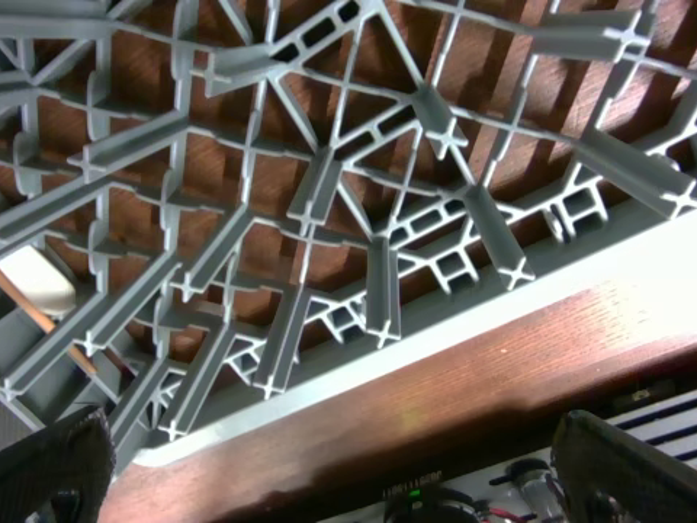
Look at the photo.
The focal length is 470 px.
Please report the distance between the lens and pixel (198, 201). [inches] Somewhere near 9.5 in.
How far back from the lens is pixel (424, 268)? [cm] Somewhere near 25.7 cm.
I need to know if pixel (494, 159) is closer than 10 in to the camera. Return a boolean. true
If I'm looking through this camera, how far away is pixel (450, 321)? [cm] I'd say 24.6 cm.
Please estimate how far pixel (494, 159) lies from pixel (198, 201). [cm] Best guess: 14.8 cm.
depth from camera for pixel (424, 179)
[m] About 0.235 m.
